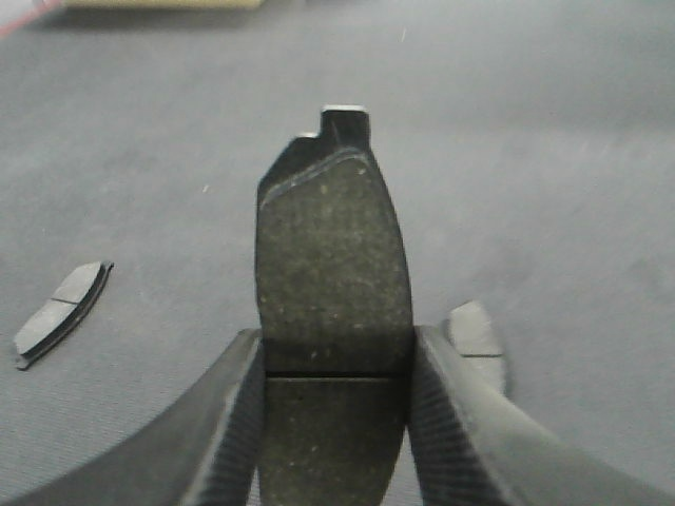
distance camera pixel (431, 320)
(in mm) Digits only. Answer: 406
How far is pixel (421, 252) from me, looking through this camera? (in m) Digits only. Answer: 0.461
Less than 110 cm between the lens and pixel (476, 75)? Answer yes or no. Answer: yes
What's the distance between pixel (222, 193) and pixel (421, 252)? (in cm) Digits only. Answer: 23.2
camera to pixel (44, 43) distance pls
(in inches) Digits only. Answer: 38.3
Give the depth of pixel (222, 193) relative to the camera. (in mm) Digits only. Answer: 562
